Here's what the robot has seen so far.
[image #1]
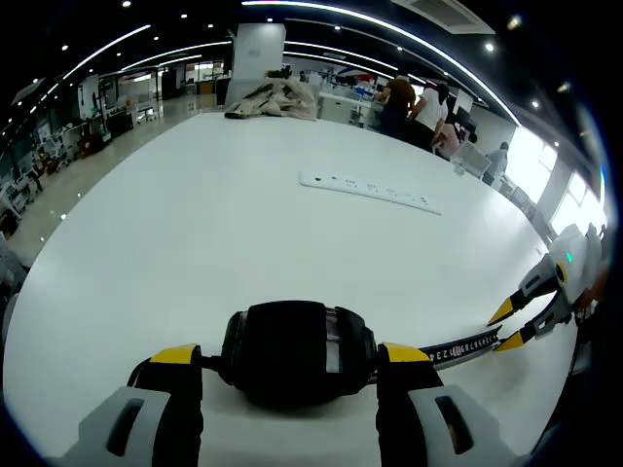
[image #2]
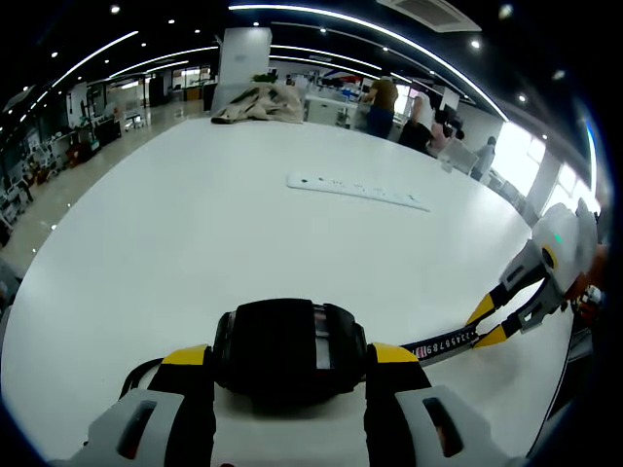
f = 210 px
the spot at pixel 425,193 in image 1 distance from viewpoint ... 0.407m.
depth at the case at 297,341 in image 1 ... 0.076m.
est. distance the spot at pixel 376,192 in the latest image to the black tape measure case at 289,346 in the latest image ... 0.365m.
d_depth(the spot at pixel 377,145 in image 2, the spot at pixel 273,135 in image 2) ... 0.146m.
